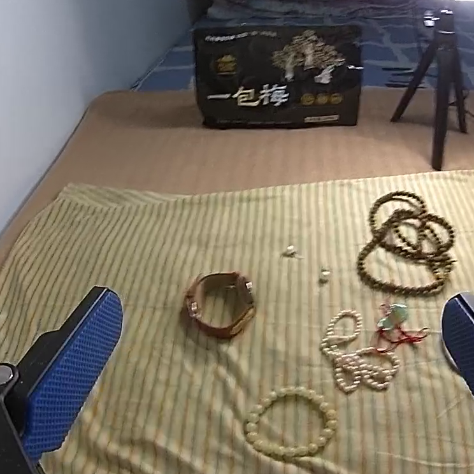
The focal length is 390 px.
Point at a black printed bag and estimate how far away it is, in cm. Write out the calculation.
Location: (280, 76)
Endpoints: (194, 76), (363, 74)
Size in the image = √((363 − 194)² + (76 − 74)²) = 169 px
Actual size ≈ 23.7 cm
Depth = focal length × actual size / size in the image = 390 × 23.7 / 169 = 54.7 cm
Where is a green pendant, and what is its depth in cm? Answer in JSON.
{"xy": [394, 321], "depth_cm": 30.2}
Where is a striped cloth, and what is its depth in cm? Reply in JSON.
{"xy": [162, 455], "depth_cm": 21.7}
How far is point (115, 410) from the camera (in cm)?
24.3
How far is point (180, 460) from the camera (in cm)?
21.5
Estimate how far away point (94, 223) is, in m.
0.406
